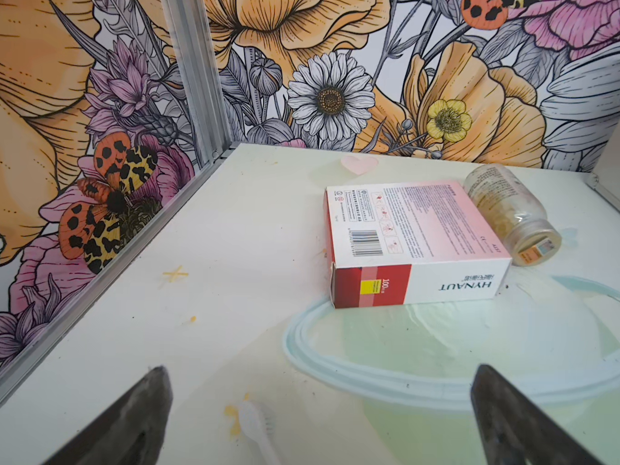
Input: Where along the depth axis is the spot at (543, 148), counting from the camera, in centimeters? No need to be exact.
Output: 41
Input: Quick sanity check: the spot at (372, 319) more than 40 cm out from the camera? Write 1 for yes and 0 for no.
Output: 0
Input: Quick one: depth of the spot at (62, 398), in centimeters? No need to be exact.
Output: 22
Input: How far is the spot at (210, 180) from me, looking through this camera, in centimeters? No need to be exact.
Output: 42
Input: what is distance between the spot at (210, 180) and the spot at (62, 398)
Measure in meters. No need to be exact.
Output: 0.26
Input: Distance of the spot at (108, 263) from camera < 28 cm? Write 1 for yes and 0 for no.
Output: 0
